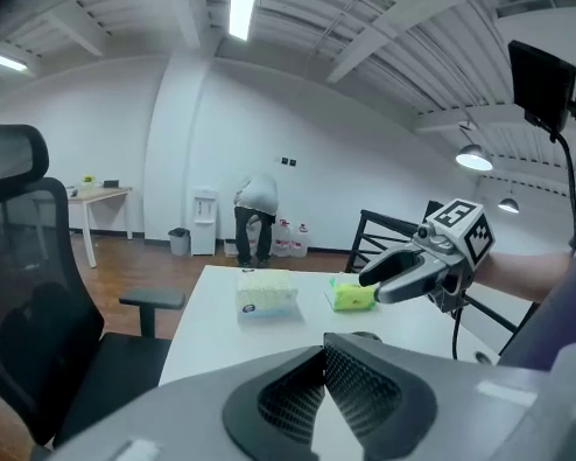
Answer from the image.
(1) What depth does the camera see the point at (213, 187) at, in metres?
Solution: 2.341
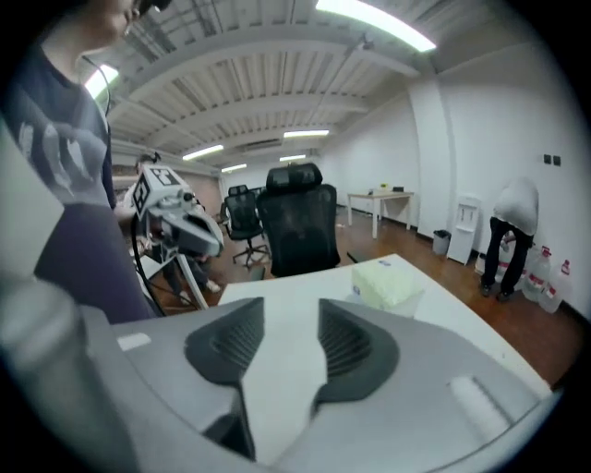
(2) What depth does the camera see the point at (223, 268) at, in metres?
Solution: 2.112
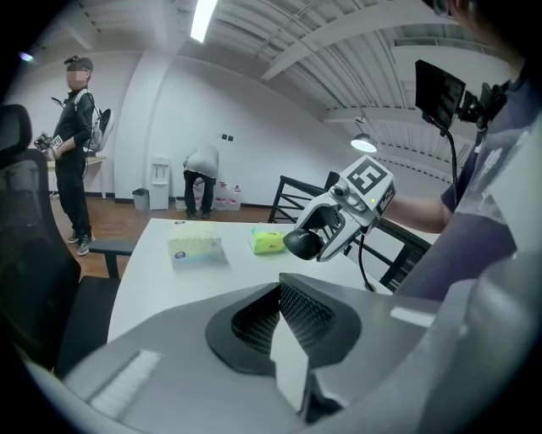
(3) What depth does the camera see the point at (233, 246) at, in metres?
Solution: 0.416
